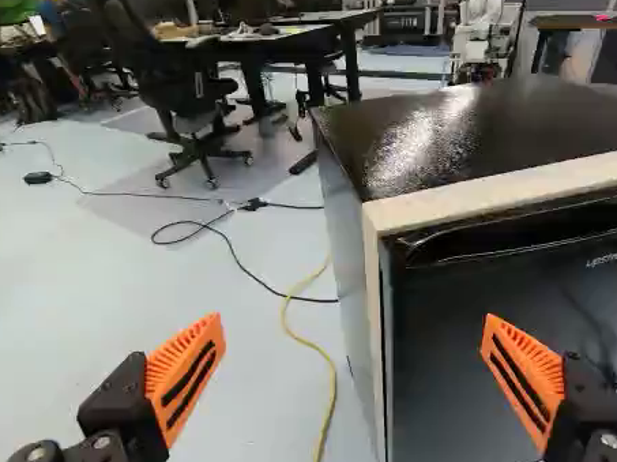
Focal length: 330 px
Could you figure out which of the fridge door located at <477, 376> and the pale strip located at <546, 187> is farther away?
The fridge door
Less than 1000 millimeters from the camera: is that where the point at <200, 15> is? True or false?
False
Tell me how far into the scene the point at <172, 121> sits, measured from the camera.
~2794 millimeters
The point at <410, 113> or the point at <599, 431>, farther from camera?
The point at <410, 113>
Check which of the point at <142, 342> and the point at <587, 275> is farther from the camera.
The point at <142, 342>
